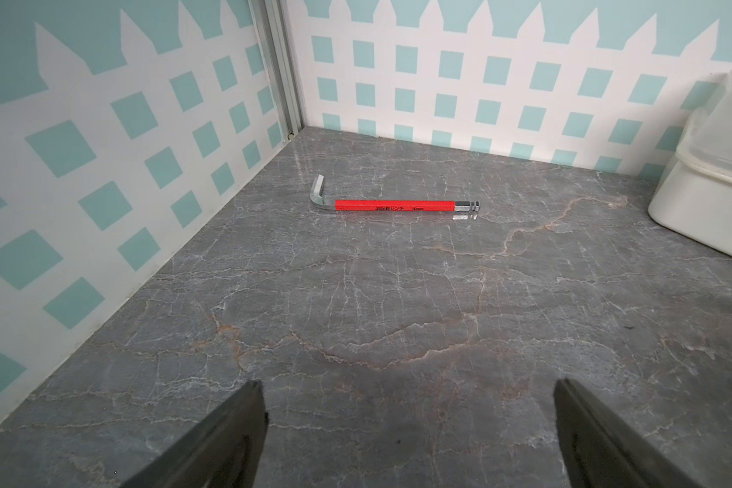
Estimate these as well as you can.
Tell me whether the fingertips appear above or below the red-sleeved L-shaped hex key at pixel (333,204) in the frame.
below
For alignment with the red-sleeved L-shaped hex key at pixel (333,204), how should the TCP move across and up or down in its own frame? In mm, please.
75 left, 24 down
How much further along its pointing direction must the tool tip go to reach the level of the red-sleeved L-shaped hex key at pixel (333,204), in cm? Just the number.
22.3
